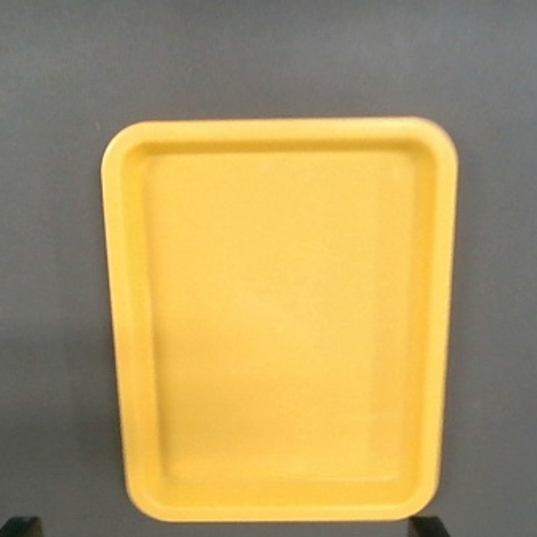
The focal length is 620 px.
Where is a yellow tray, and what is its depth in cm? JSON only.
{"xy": [279, 249], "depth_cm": 50.4}
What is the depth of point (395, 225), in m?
0.50
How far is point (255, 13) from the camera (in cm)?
46.1
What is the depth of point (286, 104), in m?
0.48
